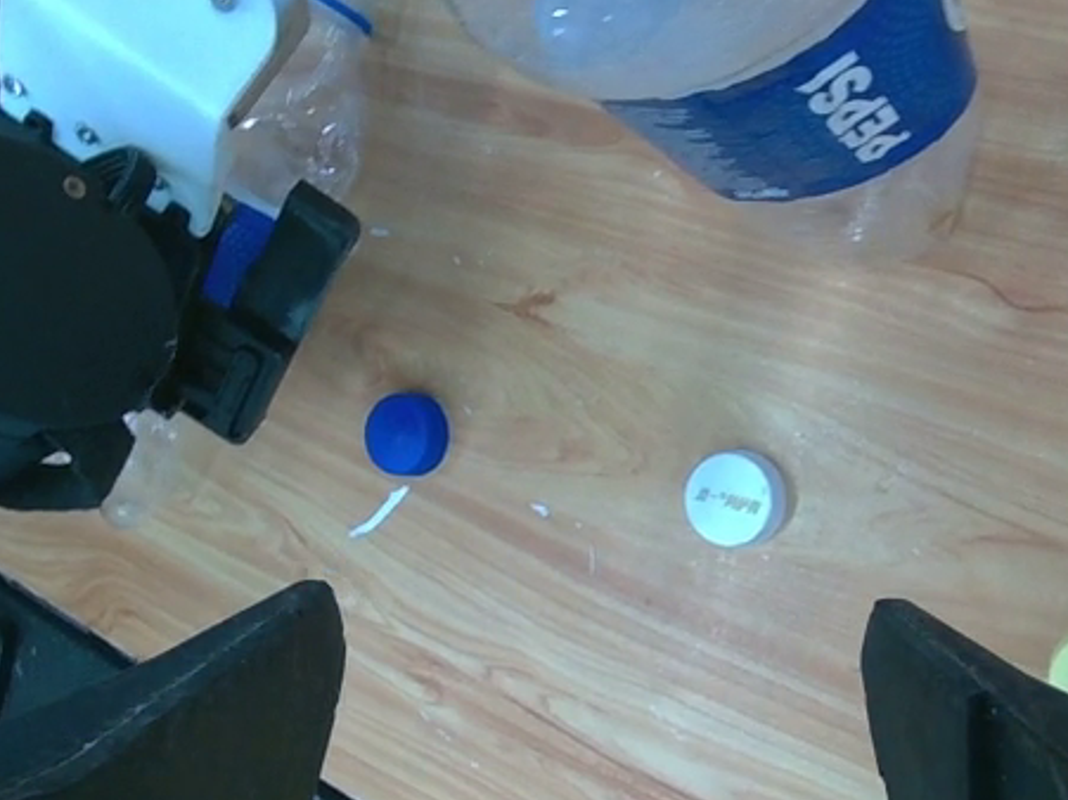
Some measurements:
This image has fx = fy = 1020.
Does the label at (806, 131) need moving right or left to be centred horizontally in the frame? -> Left
In the wrist camera's frame, what's the left/right, up/down and forward/back translation from the white cap at (735, 493) to the blue cap at (408, 431)? -> 4.4in to the left, 0.9in up, 2.1in forward
Does the white cap at (735, 493) measure over 2in across? -> No
